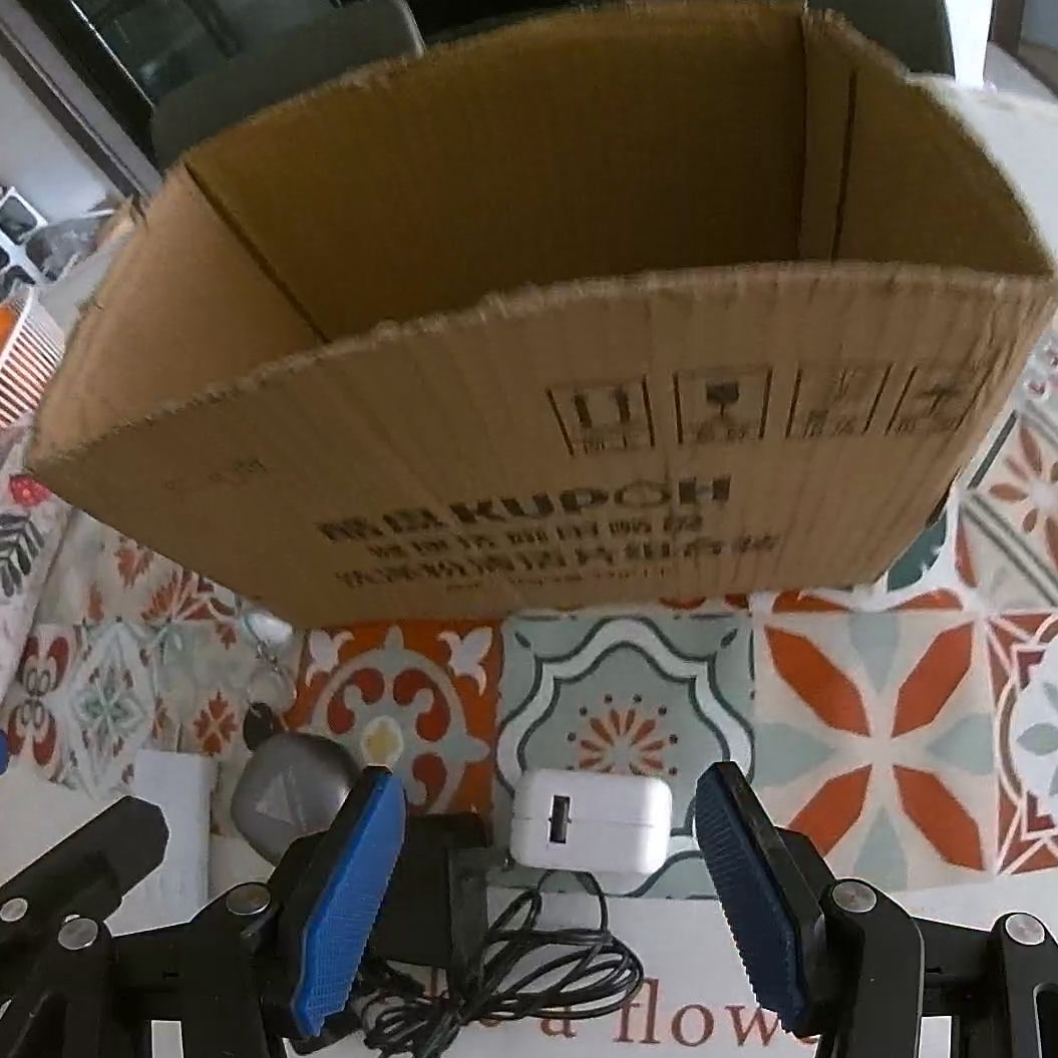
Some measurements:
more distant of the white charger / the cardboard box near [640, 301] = the white charger
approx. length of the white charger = 4.4 cm
